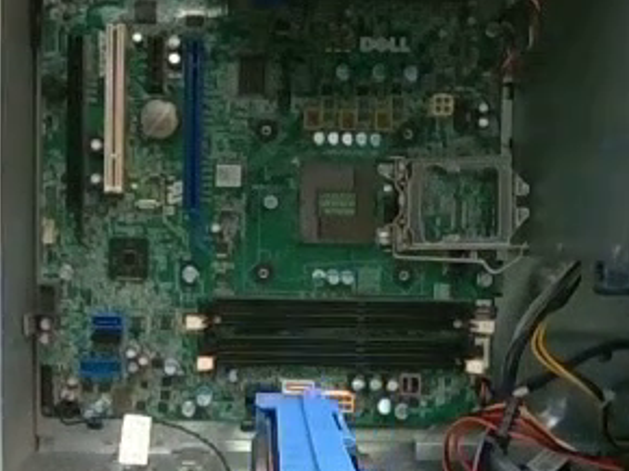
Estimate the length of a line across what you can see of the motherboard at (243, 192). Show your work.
Physical size: about 24.6 cm
Edges: (42, 189), (516, 197)
Apparent size = sqrt((516 - 42)^2 + (197 - 189)^2) = 474 px
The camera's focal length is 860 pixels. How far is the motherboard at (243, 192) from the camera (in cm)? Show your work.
Depth = focal length * physical size / apparent size = 860 * 24.6 / 474 = 44.6 cm
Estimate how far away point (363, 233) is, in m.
0.457
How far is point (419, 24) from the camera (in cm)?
45.3
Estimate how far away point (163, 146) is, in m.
0.455
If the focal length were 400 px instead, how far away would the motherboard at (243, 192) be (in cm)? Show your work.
Depth = focal length * physical size / apparent size = 400 * 24.6 / 474 = 20.8 cm
